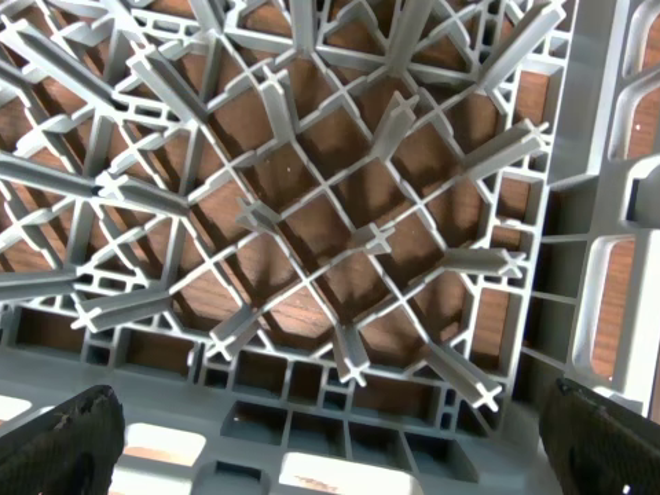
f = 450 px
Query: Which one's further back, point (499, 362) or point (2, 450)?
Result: point (499, 362)
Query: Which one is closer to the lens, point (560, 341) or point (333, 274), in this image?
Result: point (560, 341)
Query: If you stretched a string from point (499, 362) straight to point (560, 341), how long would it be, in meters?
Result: 0.049 m
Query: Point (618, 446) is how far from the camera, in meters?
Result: 0.067 m
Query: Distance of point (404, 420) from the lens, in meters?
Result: 0.269 m
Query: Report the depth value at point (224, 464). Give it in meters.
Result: 0.177 m
